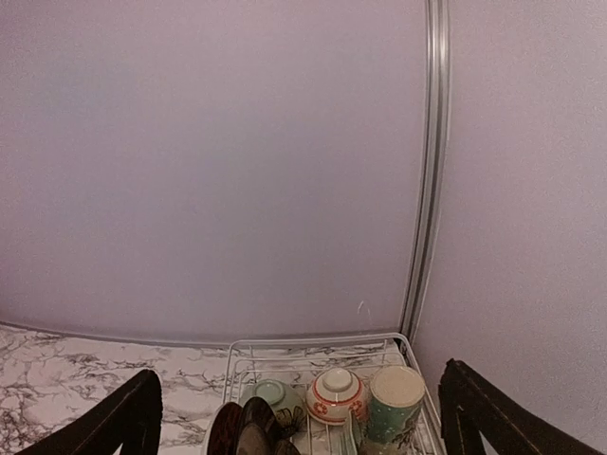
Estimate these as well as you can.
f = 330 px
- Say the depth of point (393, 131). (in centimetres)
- Roughly 54 centimetres from the viewpoint.
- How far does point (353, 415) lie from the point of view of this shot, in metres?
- Roughly 0.46 metres.
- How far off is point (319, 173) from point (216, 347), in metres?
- ~0.43 metres
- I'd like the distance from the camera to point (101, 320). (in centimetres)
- 67 centimetres, roughly.
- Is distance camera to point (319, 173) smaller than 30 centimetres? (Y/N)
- N.
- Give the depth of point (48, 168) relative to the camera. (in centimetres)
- That's 53 centimetres.
